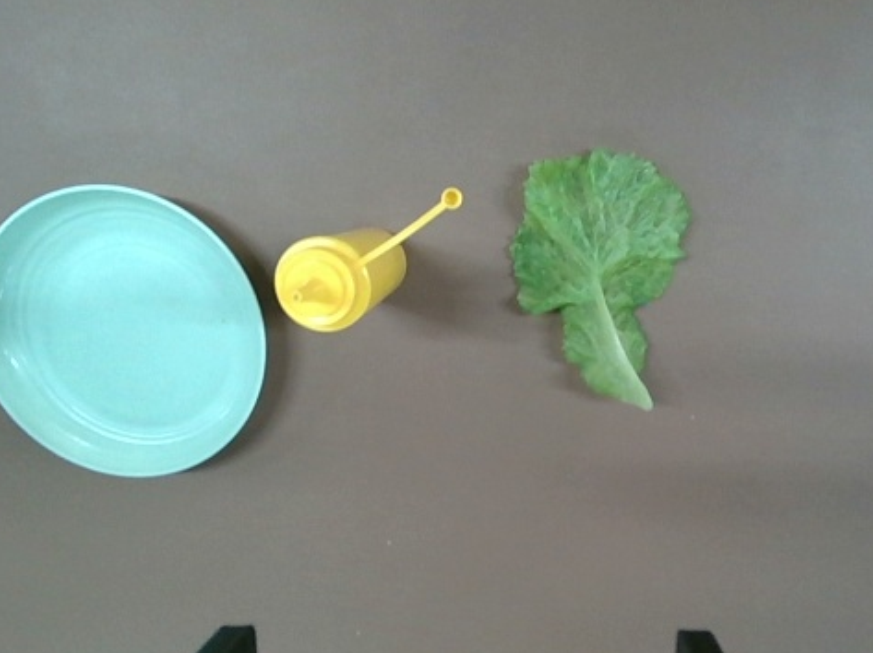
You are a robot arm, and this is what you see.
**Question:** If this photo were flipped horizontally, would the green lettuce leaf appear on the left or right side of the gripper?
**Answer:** left

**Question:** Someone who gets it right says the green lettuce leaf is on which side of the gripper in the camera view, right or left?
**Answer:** right

